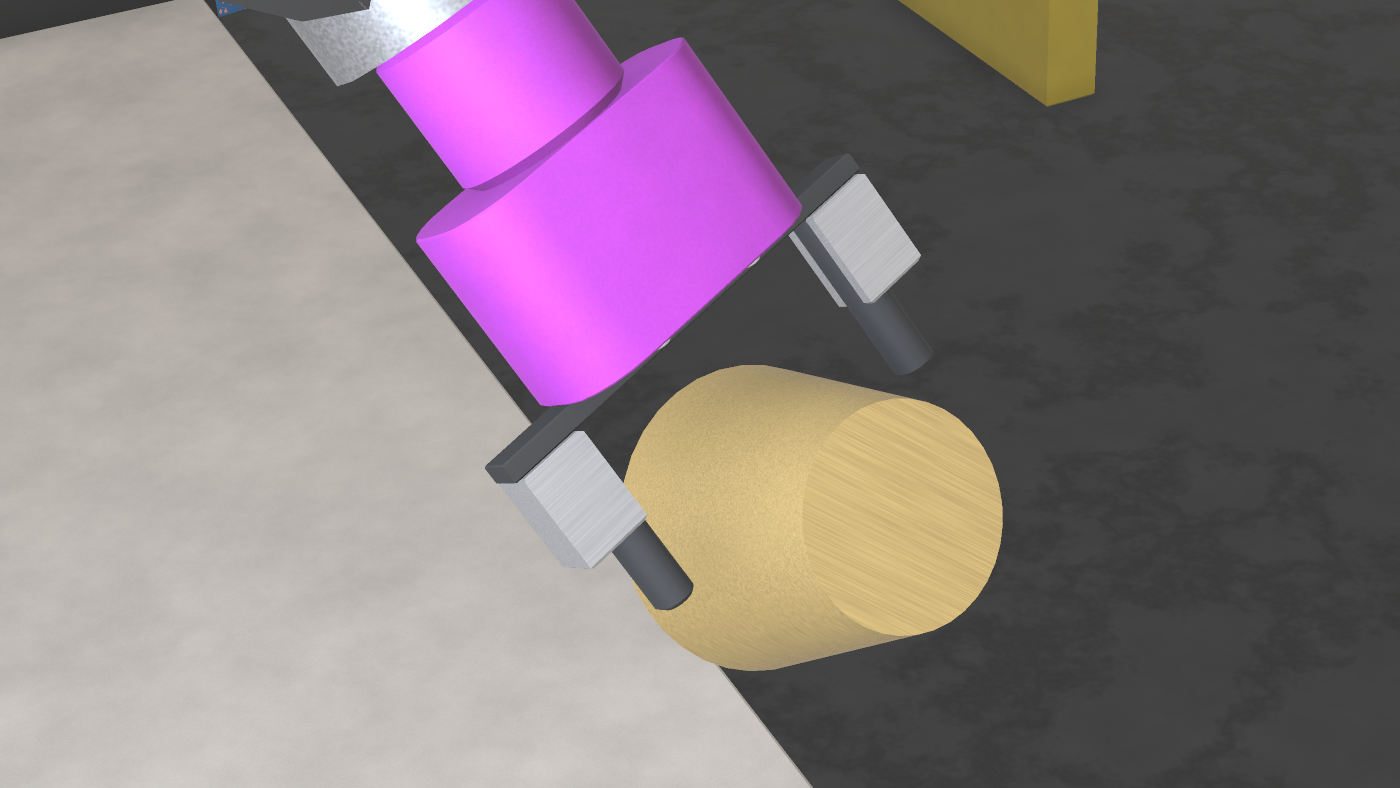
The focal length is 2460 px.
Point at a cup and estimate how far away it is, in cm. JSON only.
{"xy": [812, 515], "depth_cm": 61.6}
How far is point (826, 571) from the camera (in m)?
0.62
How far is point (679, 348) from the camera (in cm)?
281.7
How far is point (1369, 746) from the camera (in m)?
2.19
